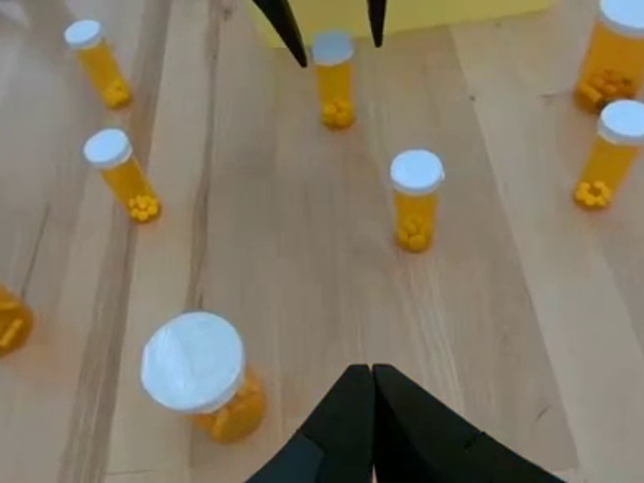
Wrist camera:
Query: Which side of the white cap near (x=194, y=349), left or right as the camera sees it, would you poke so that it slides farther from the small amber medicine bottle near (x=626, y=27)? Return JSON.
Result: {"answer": "right"}
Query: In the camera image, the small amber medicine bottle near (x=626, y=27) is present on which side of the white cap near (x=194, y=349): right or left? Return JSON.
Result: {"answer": "right"}
